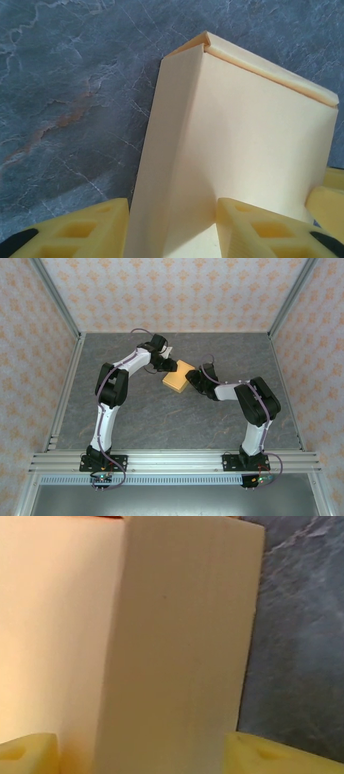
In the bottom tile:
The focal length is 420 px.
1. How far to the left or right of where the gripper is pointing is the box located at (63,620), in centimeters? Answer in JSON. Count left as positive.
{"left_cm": 1.8}
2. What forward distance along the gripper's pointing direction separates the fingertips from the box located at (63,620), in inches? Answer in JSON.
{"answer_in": 0.5}
